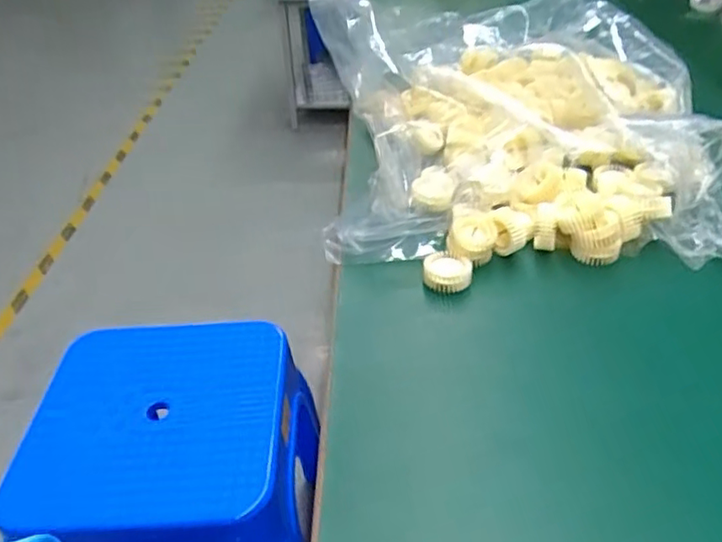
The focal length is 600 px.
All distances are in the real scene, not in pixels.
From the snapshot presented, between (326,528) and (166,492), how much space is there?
408mm

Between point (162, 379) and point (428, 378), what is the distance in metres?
0.479

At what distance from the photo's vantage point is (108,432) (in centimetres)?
68.0

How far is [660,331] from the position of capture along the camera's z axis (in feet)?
1.191

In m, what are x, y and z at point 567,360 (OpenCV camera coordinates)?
(0.122, 0.053, 0.351)

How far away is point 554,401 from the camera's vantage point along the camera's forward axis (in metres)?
0.330

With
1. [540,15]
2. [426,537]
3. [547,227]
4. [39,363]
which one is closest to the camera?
[426,537]

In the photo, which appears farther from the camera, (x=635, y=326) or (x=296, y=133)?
(x=296, y=133)

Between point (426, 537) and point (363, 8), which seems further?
point (363, 8)

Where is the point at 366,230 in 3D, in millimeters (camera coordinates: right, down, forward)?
(4, -30, 439)

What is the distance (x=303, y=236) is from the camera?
2018mm

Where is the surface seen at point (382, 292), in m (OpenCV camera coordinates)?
(0.014, 0.014, 0.402)

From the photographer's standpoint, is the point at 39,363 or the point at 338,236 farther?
the point at 39,363

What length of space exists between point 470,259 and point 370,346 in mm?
94

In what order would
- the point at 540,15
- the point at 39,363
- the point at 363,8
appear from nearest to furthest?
the point at 363,8
the point at 540,15
the point at 39,363

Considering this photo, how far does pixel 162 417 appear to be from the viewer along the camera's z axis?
0.697 m

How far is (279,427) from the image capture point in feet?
2.218

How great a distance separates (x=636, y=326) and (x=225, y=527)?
17.13 inches

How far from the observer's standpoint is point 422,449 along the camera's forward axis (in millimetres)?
306

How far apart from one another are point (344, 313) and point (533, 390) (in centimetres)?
12.6

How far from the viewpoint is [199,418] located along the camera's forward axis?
68.8 centimetres

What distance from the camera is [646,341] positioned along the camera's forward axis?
1.171ft

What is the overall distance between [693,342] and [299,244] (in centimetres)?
172.9
